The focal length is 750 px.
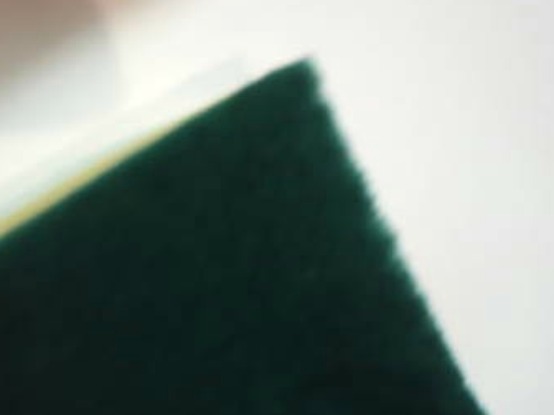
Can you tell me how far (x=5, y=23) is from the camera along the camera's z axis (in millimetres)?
122

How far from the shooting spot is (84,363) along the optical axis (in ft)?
0.306

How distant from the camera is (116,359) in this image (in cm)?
9.5

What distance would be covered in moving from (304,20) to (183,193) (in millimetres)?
67

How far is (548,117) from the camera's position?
203 mm

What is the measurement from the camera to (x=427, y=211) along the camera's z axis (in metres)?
0.170

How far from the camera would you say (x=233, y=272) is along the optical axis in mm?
107

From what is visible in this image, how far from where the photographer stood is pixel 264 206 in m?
0.111

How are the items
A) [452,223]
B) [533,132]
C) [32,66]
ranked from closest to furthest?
[32,66], [452,223], [533,132]

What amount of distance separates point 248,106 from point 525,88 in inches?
4.41

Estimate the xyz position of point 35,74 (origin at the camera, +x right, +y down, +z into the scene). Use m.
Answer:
(-0.038, -0.021, 0.124)

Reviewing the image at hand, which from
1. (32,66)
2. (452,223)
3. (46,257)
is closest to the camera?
(46,257)

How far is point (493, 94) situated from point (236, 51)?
3.02 inches

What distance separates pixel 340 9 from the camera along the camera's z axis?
0.164 m

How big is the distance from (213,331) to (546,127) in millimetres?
134

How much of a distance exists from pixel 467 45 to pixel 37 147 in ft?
0.365

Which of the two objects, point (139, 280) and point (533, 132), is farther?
point (533, 132)

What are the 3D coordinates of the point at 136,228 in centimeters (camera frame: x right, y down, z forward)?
(-1.8, 0.3, 10.0)

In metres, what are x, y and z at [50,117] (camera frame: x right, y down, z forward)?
(-0.036, -0.014, 0.124)

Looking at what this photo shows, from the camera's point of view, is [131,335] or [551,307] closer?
[131,335]

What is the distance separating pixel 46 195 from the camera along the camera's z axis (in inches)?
4.78

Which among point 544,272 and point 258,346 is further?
point 544,272

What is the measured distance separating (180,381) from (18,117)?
0.164 feet
